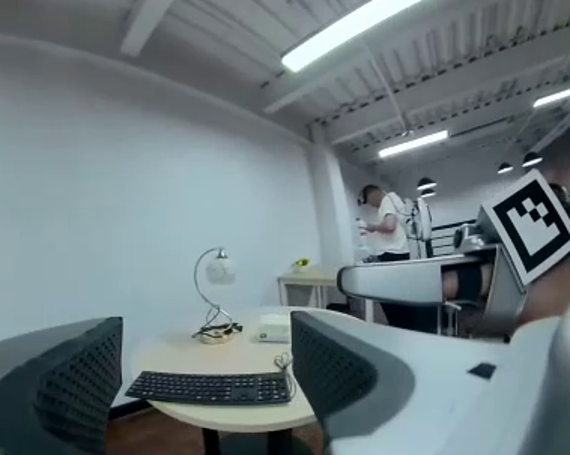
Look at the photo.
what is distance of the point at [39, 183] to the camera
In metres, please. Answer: 0.77 m
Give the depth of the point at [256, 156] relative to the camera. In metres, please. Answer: 2.55 m
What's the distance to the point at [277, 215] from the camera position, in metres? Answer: 2.75 m
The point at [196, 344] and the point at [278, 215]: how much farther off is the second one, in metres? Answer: 1.94 m
